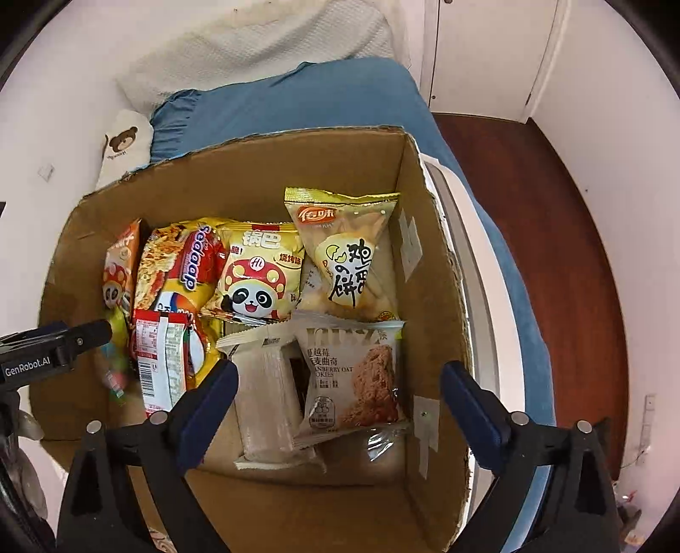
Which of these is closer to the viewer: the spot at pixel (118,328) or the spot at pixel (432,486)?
The spot at pixel (432,486).
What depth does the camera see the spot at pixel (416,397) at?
157 millimeters.
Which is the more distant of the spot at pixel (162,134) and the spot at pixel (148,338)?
The spot at pixel (162,134).
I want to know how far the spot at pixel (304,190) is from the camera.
190 millimeters.
